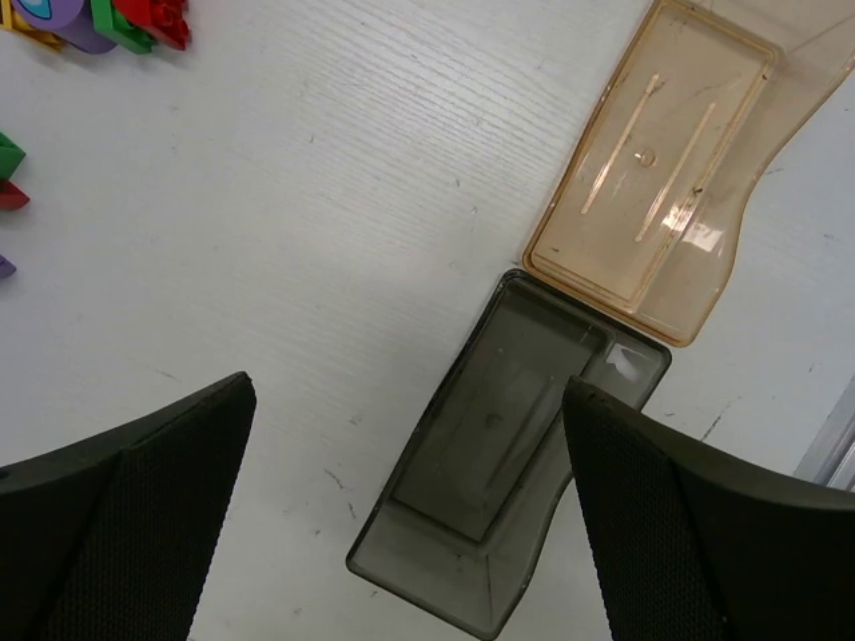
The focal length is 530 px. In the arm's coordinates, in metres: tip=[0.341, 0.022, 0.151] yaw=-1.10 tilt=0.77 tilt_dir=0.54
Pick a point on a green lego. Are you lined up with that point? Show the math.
Green lego: at (111, 23)
Going straight down, the gripper lands at: (433, 327)
Offset right in the image ≈ -0.155 m
Offset up in the image ≈ 0.150 m
Image right, in the arm's axes = (cos(yaw), sin(yaw)) = (cos(-1.10), sin(-1.10)) = (0.454, -0.891)
Image up, in the arm's axes = (-sin(yaw), cos(yaw)) = (0.891, 0.454)
Move = offset right × image right + offset up × image up = -0.155 × (0.454, -0.891) + 0.150 × (0.891, 0.454) = (0.063, 0.206) m
New position = tip + move = (0.341, 0.022) + (0.063, 0.206) = (0.404, 0.228) m
Length of the move = √(0.063² + 0.206²) = 0.215 m
Lined up (within 0.02 m)? 0.215 ≥ 0.02, so no
